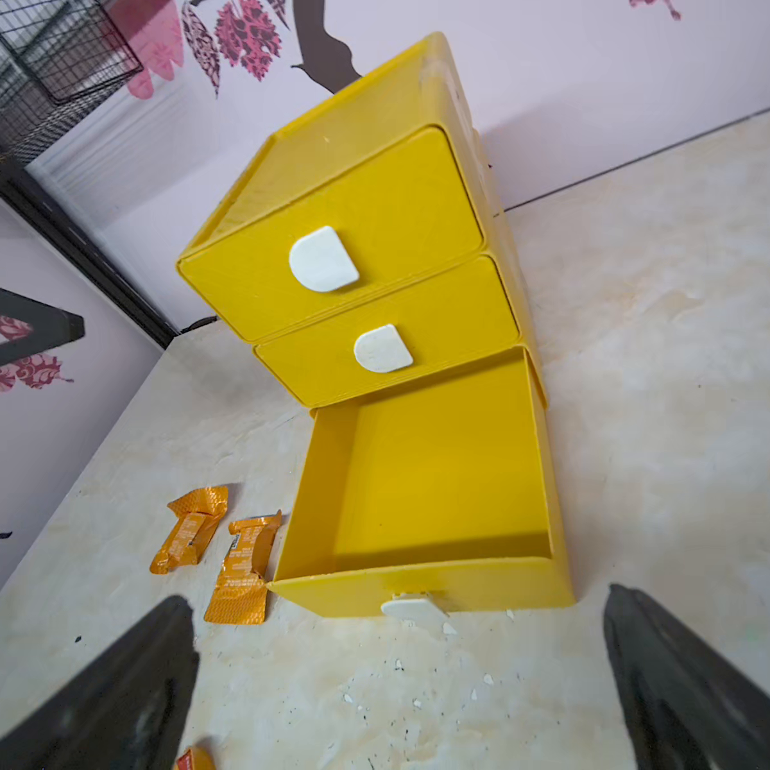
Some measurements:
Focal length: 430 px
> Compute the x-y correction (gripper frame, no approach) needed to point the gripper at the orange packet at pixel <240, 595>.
142 millimetres left, 238 millimetres down
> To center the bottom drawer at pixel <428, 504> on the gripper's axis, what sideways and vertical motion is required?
18 millimetres right, 155 millimetres down
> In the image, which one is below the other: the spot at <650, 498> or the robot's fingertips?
the robot's fingertips
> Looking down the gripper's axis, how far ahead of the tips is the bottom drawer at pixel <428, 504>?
approximately 203 millimetres
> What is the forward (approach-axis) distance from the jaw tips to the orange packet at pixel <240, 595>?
approximately 188 millimetres
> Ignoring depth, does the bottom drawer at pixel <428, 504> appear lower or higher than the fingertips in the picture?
higher
